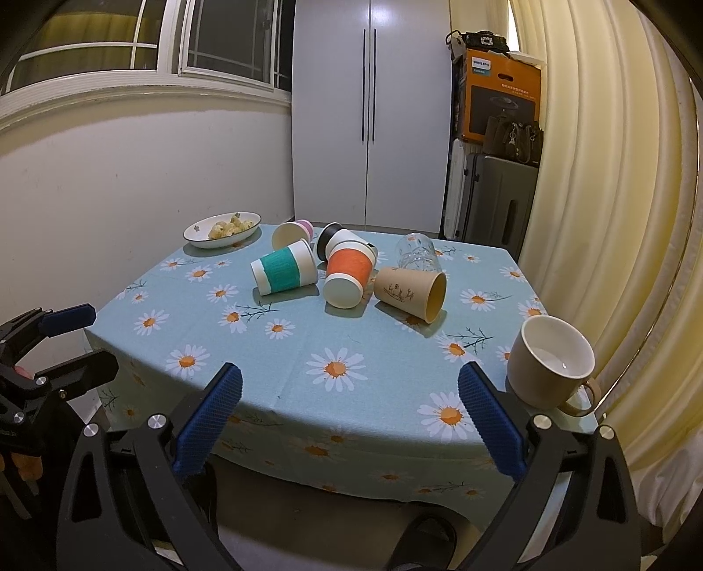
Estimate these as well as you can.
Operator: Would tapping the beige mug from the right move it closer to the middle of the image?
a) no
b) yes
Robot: b) yes
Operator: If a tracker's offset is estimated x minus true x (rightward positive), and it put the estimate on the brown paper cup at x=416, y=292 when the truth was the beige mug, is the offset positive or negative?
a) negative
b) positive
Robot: a) negative
